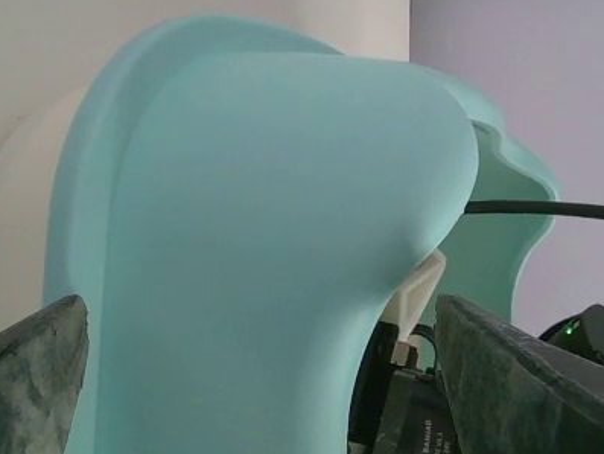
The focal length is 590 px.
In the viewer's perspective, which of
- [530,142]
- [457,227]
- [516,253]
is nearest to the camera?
[516,253]

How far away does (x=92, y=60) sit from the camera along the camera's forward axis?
0.262 m

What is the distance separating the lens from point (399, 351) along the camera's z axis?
0.821 feet

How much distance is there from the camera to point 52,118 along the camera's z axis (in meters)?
0.234

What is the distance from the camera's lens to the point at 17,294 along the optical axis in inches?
7.67

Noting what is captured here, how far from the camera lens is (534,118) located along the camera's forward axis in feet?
2.242

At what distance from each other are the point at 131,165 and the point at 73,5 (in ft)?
0.420

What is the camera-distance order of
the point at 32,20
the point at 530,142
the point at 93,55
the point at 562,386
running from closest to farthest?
the point at 562,386, the point at 32,20, the point at 93,55, the point at 530,142

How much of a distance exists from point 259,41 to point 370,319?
114mm

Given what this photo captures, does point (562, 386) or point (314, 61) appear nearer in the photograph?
point (562, 386)

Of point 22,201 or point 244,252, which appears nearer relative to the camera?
point 244,252

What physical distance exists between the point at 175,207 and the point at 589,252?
2.040 feet

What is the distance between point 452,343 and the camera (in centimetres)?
13.7

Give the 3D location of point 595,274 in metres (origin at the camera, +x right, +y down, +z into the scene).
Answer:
(0.325, 0.053, 0.672)

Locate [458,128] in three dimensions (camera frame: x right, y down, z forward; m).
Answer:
(0.042, -0.027, 0.164)

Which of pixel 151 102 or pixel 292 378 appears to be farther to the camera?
pixel 151 102

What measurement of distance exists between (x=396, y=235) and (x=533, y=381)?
0.057m

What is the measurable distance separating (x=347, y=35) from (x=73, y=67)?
11.83 inches

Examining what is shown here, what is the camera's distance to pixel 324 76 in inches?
7.09

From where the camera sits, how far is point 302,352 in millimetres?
146

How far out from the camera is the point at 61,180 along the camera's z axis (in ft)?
0.503

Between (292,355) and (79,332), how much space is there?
52 millimetres

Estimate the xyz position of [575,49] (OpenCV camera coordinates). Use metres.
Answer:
(0.295, -0.191, 0.656)
